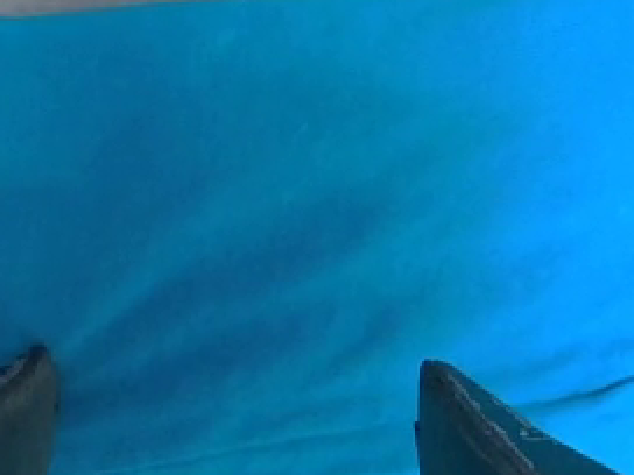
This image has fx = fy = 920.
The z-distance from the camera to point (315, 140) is 149 mm.
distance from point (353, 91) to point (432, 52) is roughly 15 mm
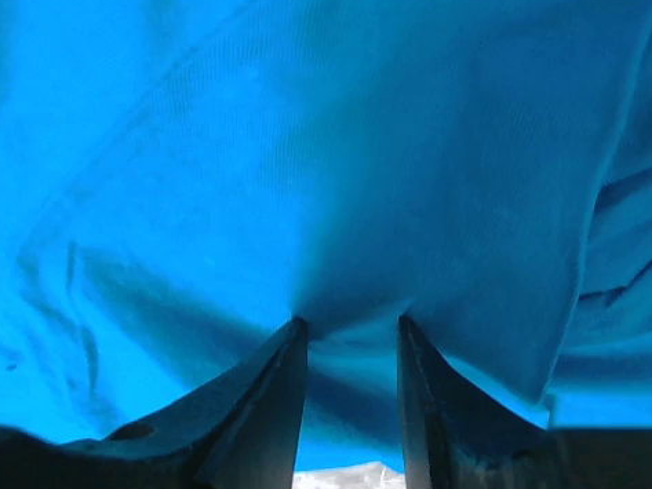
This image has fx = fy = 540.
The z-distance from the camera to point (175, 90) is 111 mm.
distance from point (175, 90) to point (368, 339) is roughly 78 mm
